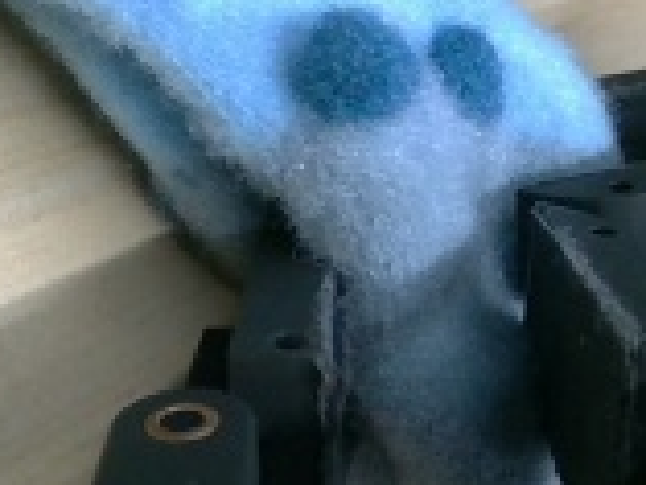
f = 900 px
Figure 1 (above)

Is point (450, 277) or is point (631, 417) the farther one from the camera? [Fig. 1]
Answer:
point (450, 277)
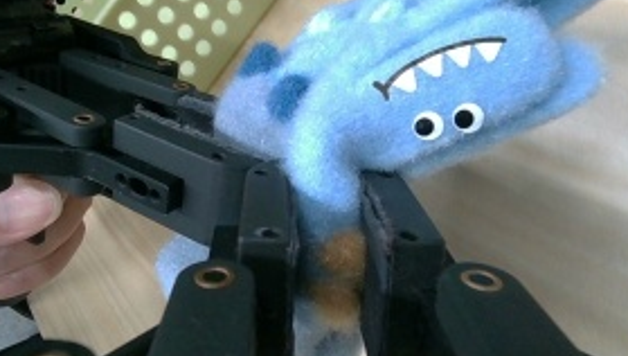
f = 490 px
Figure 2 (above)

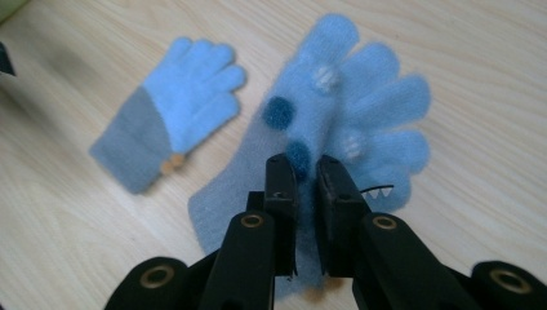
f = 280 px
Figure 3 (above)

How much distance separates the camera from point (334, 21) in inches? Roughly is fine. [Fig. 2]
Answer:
5
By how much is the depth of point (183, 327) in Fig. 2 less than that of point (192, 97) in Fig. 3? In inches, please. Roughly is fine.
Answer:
6
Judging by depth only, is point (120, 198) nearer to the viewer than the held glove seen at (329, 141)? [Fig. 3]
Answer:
no
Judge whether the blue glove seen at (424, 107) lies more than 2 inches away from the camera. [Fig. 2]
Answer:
yes
